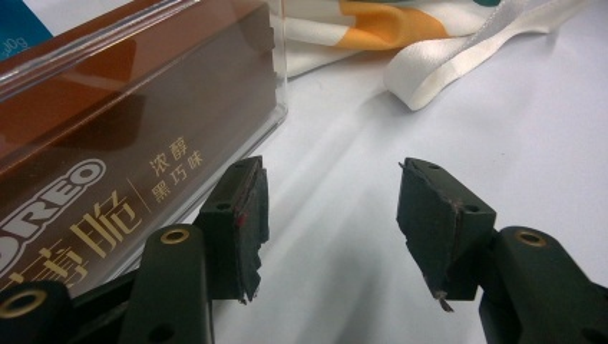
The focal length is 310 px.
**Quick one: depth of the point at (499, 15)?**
10.8 cm

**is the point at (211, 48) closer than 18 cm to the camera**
yes

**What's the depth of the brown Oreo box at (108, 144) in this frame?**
8.9 cm

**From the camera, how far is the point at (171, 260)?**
6.0 cm

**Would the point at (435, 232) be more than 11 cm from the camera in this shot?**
no

